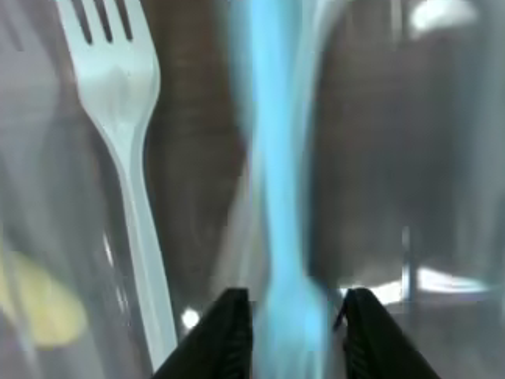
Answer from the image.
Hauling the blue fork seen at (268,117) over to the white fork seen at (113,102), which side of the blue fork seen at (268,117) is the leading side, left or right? left
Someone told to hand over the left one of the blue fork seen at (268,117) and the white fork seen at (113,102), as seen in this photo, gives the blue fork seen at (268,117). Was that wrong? yes
